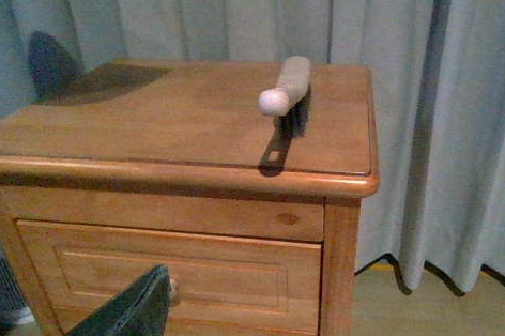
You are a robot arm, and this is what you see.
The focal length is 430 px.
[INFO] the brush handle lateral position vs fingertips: Left by 36 mm.
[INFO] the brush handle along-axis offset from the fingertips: 297 mm.
